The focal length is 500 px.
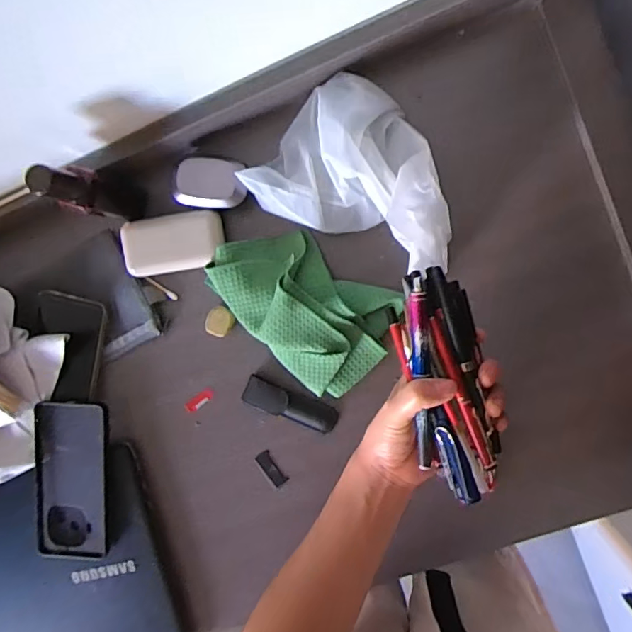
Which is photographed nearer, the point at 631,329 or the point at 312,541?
the point at 312,541

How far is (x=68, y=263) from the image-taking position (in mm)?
516

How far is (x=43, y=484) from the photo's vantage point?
1.831ft

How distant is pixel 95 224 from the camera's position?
50.0 centimetres

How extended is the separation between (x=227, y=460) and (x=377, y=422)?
0.204 m

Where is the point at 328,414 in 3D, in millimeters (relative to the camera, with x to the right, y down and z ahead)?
(13, 102, 517)

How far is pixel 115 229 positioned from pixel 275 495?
328mm

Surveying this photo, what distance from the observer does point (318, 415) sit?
0.516 m

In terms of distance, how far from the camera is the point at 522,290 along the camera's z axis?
500 mm

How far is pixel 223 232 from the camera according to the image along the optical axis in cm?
50.5

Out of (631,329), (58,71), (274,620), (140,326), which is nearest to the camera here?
(274,620)

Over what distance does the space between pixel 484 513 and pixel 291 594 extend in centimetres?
22.4

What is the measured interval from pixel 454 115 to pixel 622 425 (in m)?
0.342

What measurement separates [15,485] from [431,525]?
46.1 cm

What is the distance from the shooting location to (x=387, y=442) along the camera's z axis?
0.408 m

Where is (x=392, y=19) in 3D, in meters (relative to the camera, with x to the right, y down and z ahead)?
(0.066, -0.255, 0.432)

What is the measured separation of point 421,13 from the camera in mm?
435

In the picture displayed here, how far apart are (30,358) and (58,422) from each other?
84 mm

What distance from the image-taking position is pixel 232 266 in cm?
48.5

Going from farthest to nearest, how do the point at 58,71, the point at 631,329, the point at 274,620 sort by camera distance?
the point at 58,71 → the point at 631,329 → the point at 274,620

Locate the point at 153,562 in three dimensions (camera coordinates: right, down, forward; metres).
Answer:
(-0.180, 0.273, 0.555)

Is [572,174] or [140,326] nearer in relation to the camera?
[572,174]

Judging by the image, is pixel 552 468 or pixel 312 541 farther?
pixel 552 468
